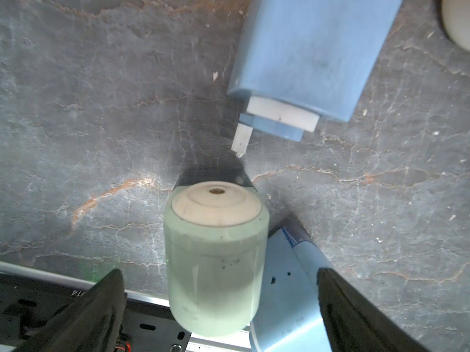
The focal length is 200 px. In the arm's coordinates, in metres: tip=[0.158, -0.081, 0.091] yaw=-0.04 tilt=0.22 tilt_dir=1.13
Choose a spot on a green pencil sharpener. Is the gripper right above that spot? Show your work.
Green pencil sharpener: pixel (214, 244)
Where the gripper would land: (218, 282)
Offset right in the image ≈ -0.002 m
Offset up in the image ≈ 0.024 m
Image right, in the arm's axes = (cos(yaw), sin(yaw)) = (cos(-0.04), sin(-0.04)) = (0.999, -0.040)
Image up, in the arm's axes = (-sin(yaw), cos(yaw)) = (0.040, 0.999)
Move = offset right × image right + offset up × image up = -0.002 × (0.999, -0.040) + 0.024 × (0.040, 0.999) = (-0.001, 0.024) m
Target = tip + move = (0.158, -0.081) + (-0.001, 0.024) = (0.157, -0.057) m
Length of the move = √((-0.001)² + 0.024²) = 0.024 m
Lined up (within 0.02 m)? 0.024 ≥ 0.02, so no
